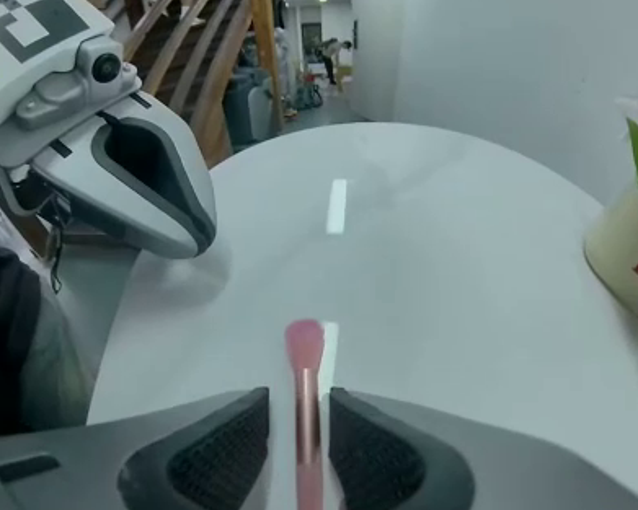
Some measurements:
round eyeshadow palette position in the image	can't see any round eyeshadow palette
